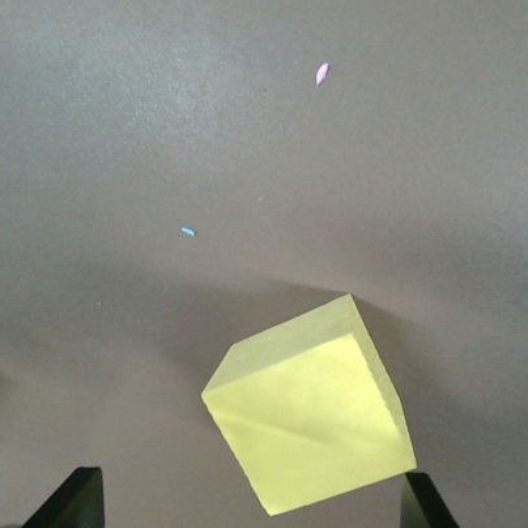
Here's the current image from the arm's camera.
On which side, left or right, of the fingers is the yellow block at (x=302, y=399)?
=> I'm going with right.
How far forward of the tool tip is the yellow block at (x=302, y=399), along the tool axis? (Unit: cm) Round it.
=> Looks like 3 cm.
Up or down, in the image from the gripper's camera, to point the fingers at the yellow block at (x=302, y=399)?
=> Camera frame says up.
